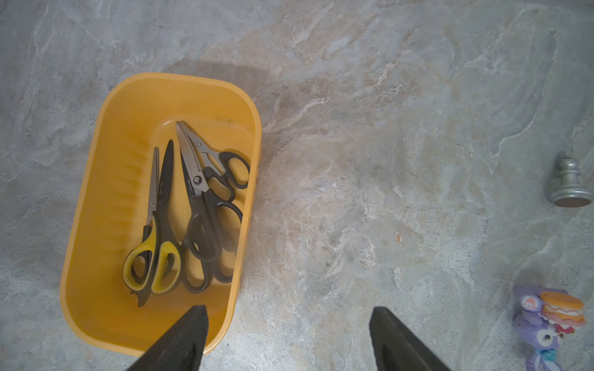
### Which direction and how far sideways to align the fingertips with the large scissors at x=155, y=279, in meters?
Left 0.156 m

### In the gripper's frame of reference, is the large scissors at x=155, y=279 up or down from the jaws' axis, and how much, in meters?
Down 0.101 m

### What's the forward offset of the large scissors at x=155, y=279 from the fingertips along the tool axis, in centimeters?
Roughly 11.4 cm

